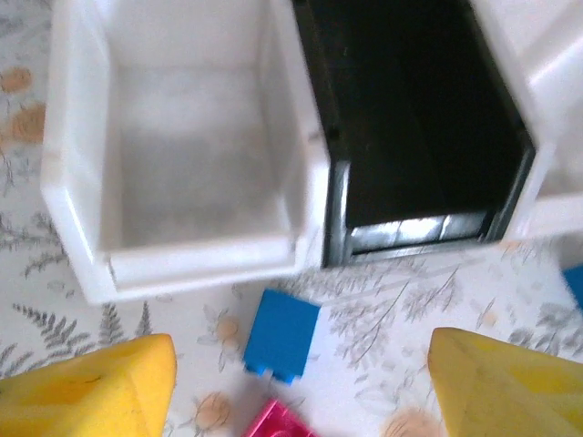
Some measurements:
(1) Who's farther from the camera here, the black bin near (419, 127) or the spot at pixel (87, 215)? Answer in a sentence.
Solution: As for the black bin near (419, 127) and the spot at pixel (87, 215), the farther away is the black bin near (419, 127).
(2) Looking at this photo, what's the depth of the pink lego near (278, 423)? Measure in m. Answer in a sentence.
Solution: The depth of the pink lego near (278, 423) is 0.194 m.
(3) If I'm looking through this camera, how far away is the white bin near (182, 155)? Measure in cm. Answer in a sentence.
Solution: Looking through the camera, the white bin near (182, 155) is about 23.9 cm away.
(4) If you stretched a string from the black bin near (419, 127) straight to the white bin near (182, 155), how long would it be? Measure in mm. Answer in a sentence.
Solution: The real-world distance between the black bin near (419, 127) and the white bin near (182, 155) is approximately 180 mm.
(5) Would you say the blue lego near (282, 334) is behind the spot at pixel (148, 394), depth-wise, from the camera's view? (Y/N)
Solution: Y
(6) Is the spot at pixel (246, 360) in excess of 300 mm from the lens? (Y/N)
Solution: N
